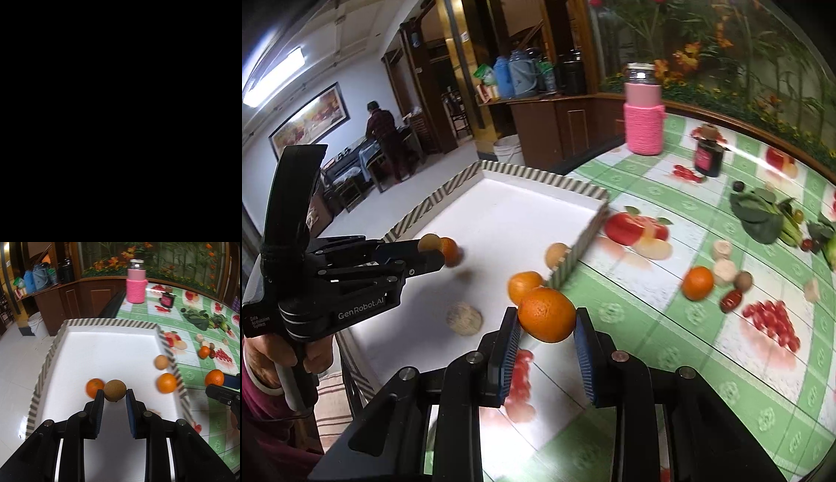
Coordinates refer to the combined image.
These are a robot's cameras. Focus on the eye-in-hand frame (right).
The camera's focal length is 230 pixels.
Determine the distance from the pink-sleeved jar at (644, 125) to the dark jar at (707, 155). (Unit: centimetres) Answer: 12.8 cm or so.
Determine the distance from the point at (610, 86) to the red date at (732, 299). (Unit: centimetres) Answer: 137.9 cm or so.
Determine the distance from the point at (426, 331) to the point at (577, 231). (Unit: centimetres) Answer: 19.8 cm or so.
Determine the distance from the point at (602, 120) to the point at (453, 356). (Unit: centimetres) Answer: 143.7 cm or so.
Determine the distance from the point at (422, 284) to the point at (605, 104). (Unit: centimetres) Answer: 135.8 cm or so.
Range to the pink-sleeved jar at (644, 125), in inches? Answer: Close to 13.5 in.
